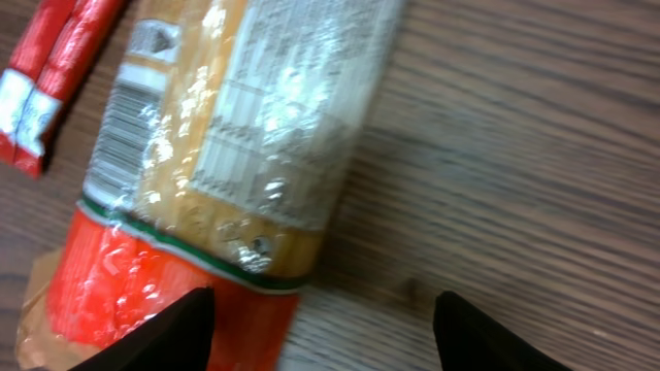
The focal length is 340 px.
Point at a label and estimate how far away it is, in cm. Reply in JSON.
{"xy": [155, 44], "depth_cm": 9.8}
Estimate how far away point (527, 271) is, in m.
0.11
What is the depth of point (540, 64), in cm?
11.3
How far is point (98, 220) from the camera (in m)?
0.10
